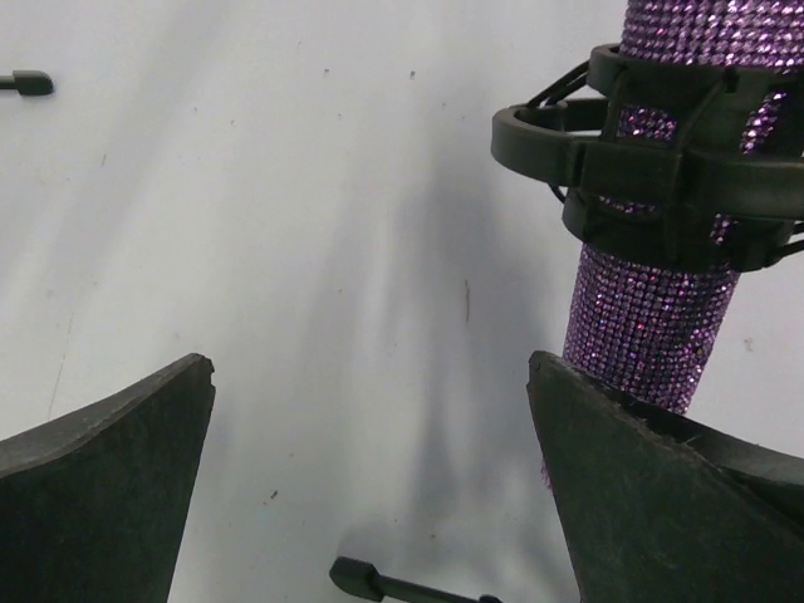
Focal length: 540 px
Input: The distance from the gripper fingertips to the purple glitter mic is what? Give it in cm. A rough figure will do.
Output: 8 centimeters
